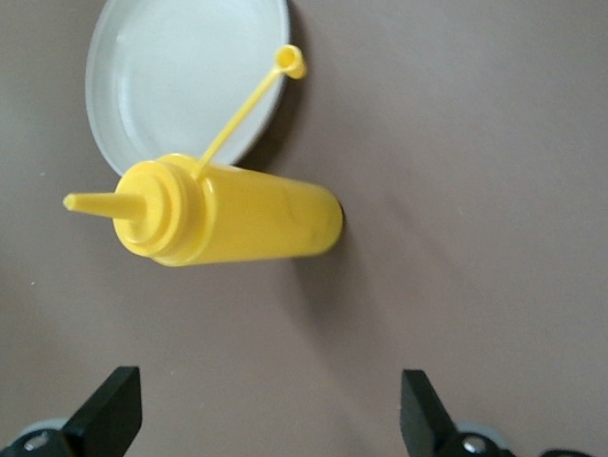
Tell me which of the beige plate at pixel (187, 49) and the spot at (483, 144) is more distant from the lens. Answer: When the beige plate at pixel (187, 49) and the spot at (483, 144) are compared by camera distance, the farther is the beige plate at pixel (187, 49).
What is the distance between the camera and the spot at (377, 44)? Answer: Judging by eye, the spot at (377, 44) is 11.3 inches from the camera.
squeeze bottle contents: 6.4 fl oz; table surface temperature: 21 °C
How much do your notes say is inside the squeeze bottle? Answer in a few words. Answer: 6.4 fl oz
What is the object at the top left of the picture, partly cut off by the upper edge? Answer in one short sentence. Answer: It is a pale, round plate.
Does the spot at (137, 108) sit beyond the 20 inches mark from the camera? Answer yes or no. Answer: no
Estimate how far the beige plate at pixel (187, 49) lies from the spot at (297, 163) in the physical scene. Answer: The real-world distance between the spot at (297, 163) and the beige plate at pixel (187, 49) is approximately 5.4 inches.
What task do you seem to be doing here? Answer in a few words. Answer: Perhaps reaching for the squeeze bottle
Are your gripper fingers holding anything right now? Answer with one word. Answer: No
